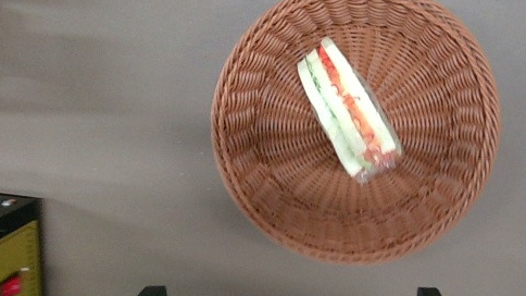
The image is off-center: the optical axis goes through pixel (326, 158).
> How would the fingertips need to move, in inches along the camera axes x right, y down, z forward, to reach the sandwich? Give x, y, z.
1.2, -3.8, 8.6
